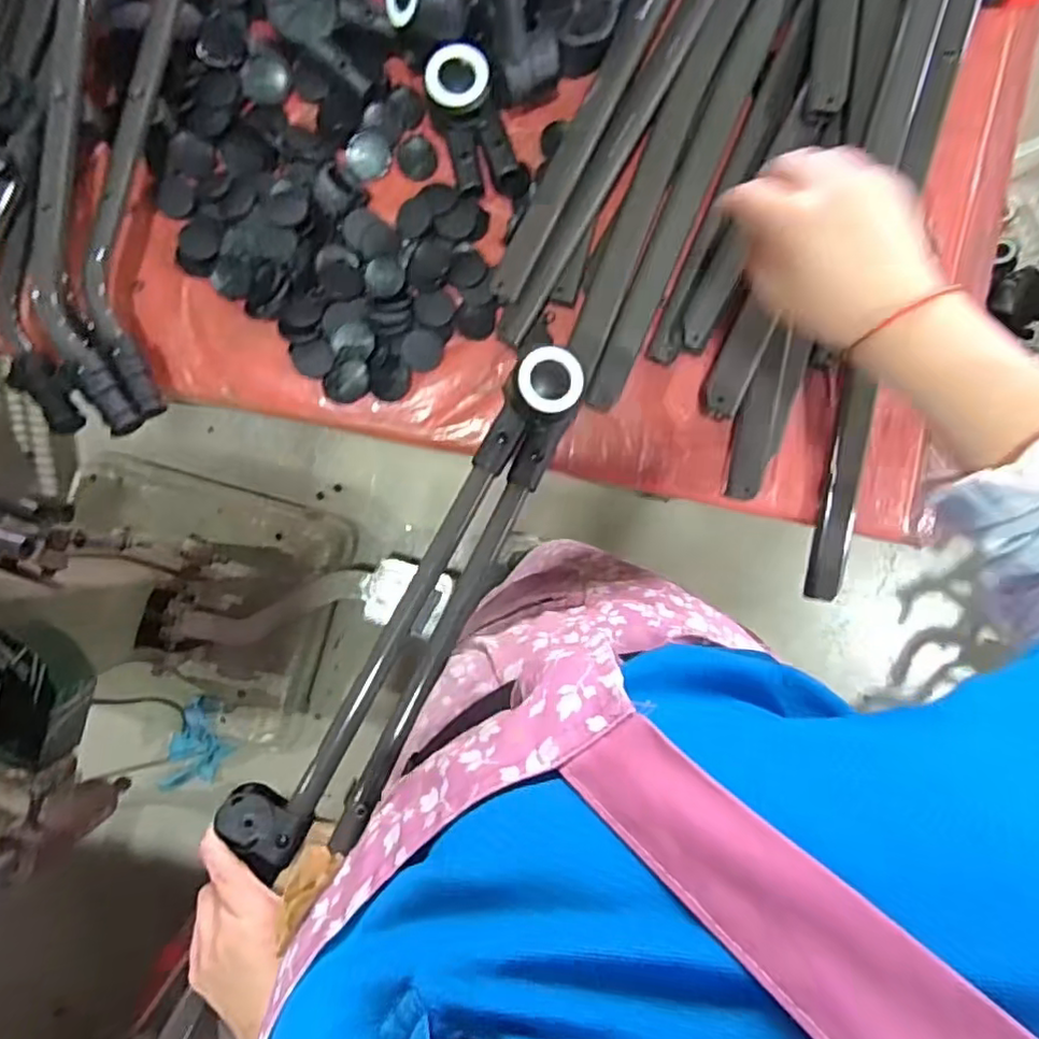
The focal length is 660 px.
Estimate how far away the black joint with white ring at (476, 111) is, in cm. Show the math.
Endpoints: (454, 41), (511, 200)
True size ≈ 13.7 cm
Size in the image = √((511 − 454)² + (200 − 41)²) = 169 px
Distance = focal length × true size / size in the image = 660 × 13.7 / 169 = 53.5 cm
